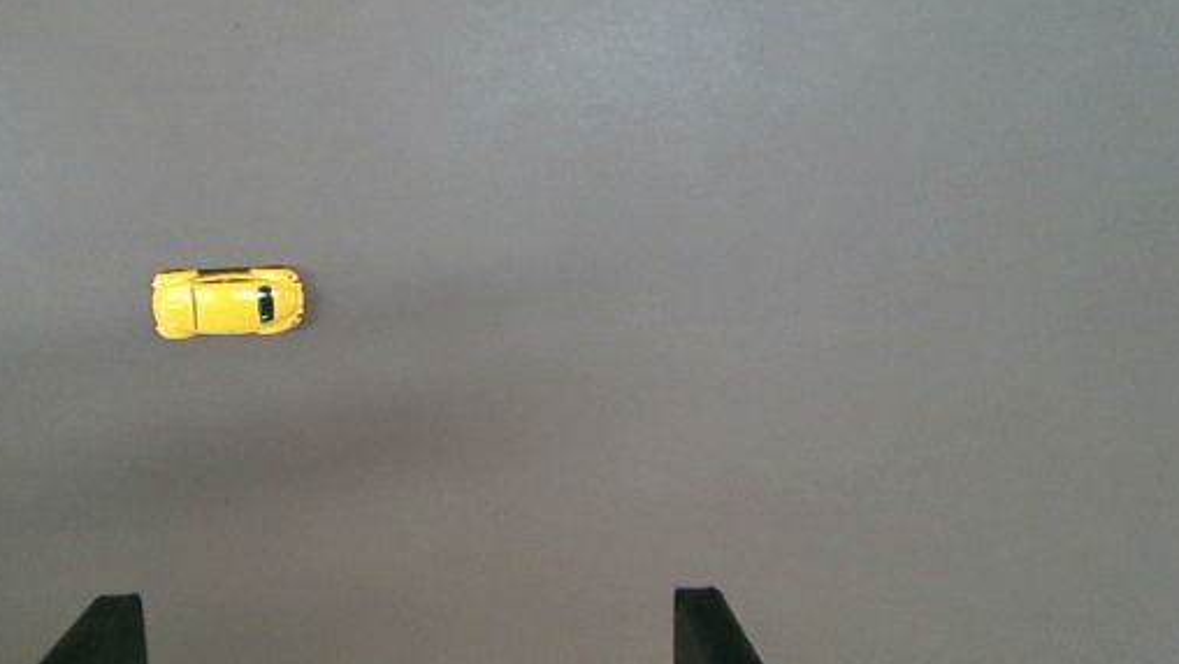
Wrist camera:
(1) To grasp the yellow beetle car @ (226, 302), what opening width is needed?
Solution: roughly 4.5 centimetres
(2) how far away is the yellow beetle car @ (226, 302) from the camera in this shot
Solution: roughly 61.1 centimetres
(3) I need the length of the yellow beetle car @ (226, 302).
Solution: roughly 10.4 centimetres
